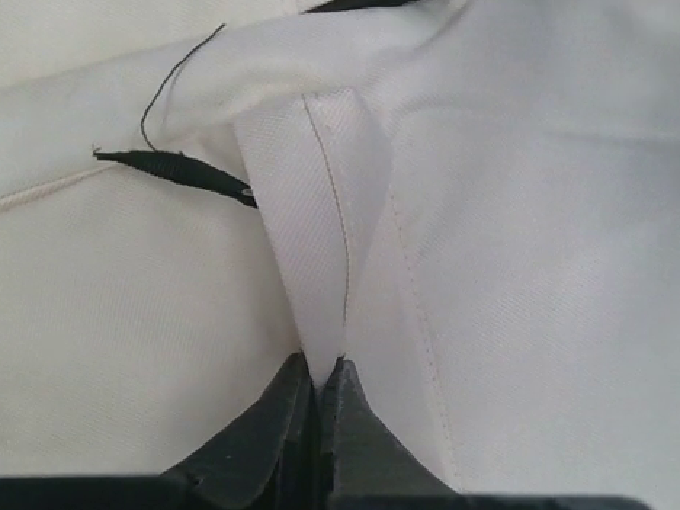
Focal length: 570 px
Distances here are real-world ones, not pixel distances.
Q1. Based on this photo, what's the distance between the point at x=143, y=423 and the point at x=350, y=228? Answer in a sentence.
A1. The segment joining the point at x=143, y=423 and the point at x=350, y=228 has a length of 3.5 in.

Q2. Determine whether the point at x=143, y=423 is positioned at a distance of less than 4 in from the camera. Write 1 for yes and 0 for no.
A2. 0

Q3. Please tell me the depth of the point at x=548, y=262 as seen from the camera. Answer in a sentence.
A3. The point at x=548, y=262 has a depth from the camera of 7.4 in.

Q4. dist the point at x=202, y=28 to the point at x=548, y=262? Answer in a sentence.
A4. A straight line from the point at x=202, y=28 to the point at x=548, y=262 would be 5.2 in long.

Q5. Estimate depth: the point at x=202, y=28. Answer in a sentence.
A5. From where the picture was taken, the point at x=202, y=28 is about 6.9 in away.

